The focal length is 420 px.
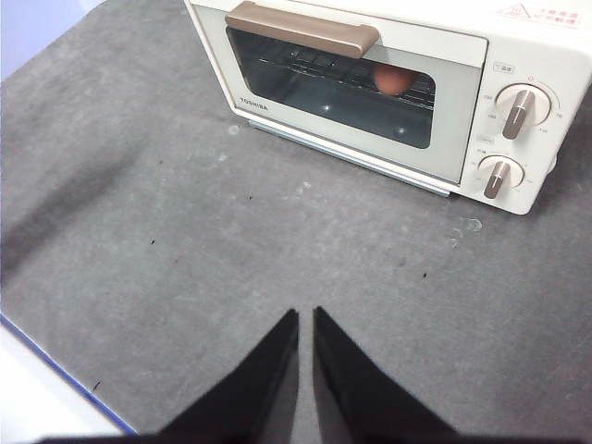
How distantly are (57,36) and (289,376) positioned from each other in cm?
90.2

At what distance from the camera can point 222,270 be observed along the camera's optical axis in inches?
17.53

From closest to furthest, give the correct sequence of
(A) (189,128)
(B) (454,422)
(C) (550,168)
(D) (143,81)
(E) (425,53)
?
(E) (425,53) < (B) (454,422) < (C) (550,168) < (A) (189,128) < (D) (143,81)

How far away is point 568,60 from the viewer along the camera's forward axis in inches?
10.08

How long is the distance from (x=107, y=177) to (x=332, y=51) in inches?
14.49

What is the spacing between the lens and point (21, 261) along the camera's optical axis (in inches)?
19.59

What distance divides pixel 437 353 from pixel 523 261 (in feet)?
0.404

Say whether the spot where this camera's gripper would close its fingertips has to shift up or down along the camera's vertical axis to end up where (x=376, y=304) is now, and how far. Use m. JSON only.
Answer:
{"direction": "down", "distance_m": 0.050}

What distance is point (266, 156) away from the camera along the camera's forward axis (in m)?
0.524

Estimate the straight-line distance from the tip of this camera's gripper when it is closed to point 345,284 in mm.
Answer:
294

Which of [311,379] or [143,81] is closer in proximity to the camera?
[311,379]

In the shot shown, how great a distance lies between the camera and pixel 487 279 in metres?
0.391

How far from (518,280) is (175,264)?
34.7cm

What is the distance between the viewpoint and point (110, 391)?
1.293 ft

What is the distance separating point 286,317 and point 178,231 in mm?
389

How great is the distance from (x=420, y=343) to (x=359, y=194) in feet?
0.573

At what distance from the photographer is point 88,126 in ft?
2.024

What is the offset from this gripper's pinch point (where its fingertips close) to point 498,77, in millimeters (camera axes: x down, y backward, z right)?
(-130, -169, 134)

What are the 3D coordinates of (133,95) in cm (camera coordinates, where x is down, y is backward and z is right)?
(-19.0, -63.8, -25.8)

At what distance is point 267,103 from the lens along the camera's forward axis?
499 mm

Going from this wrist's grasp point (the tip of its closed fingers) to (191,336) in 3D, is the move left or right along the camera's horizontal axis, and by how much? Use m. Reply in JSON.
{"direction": "left", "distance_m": 0.110}

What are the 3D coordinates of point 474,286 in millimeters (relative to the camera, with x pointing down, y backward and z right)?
(61, -390, 159)

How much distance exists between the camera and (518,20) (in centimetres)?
26.9

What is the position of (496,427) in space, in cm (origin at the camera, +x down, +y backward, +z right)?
(16.2, -32.7, 15.0)

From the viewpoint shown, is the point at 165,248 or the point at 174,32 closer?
the point at 165,248

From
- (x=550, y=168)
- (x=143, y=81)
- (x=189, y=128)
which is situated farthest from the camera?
(x=143, y=81)
